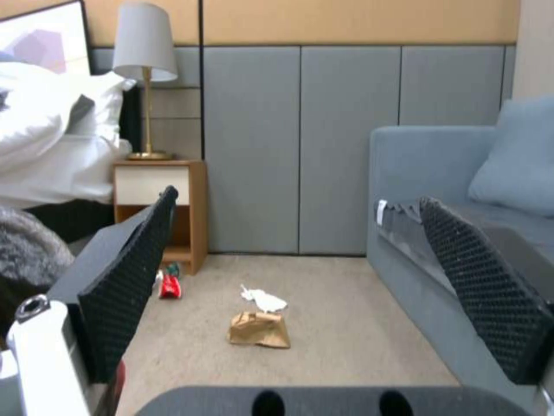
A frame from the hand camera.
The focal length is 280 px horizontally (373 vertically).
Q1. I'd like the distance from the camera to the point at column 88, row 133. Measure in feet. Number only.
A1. 4.3

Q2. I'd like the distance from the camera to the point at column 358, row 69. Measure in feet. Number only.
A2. 5.1

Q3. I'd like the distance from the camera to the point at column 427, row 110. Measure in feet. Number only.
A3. 5.1

